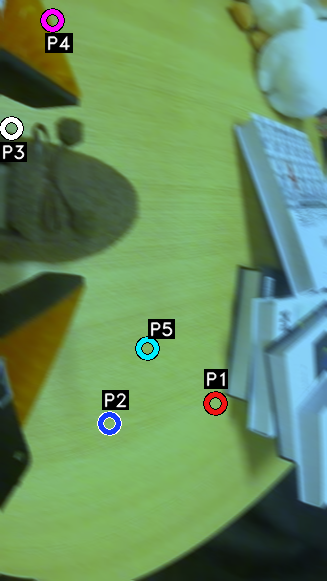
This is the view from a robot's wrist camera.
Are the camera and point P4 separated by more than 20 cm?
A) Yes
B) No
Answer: A
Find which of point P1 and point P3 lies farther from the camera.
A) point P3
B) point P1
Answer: B
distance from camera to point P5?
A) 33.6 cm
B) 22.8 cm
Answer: A
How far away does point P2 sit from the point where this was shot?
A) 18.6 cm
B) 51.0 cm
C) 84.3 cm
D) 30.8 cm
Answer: D
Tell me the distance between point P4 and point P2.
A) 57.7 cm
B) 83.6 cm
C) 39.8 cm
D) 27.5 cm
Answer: C
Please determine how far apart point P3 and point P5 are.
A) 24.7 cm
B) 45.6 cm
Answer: A
